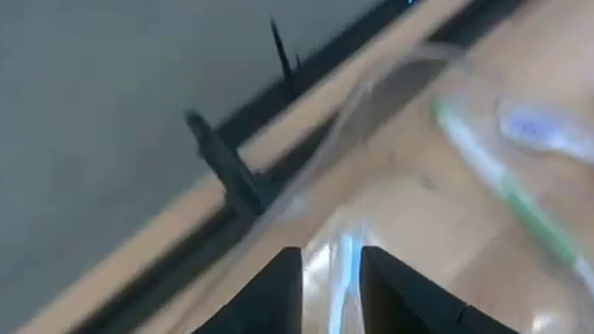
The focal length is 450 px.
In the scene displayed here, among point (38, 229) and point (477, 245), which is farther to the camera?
point (38, 229)

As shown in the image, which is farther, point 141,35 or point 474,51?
point 141,35

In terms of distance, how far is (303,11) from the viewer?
134.8 centimetres

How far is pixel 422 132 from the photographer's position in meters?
0.28

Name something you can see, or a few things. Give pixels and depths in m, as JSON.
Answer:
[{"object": "blue toothbrush", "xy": [338, 330], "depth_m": 0.249}]

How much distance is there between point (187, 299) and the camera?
26.3 cm

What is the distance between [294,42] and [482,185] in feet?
3.68

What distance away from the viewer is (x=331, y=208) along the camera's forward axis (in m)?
0.27

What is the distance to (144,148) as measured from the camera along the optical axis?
125.4 centimetres

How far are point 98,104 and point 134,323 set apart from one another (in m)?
1.19

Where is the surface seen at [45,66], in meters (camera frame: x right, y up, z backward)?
(-0.760, 0.304, -1.366)

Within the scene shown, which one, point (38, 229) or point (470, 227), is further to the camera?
point (38, 229)

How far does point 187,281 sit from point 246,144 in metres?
0.09

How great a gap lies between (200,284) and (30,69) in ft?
4.54

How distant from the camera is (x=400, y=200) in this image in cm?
26.9

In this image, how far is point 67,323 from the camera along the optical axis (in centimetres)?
24.8

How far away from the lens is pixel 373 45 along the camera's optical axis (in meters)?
0.30

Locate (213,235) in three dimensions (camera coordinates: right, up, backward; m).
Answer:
(-0.048, -0.040, -0.260)
